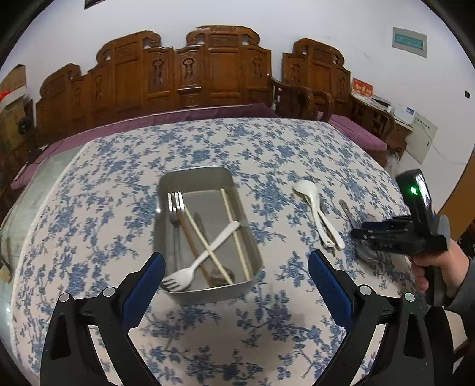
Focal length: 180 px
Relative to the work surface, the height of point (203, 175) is 1.5 inches.
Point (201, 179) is 1.2 inches above the work surface.
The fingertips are 4.6 inches off the work surface.
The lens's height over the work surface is 9.2 inches.
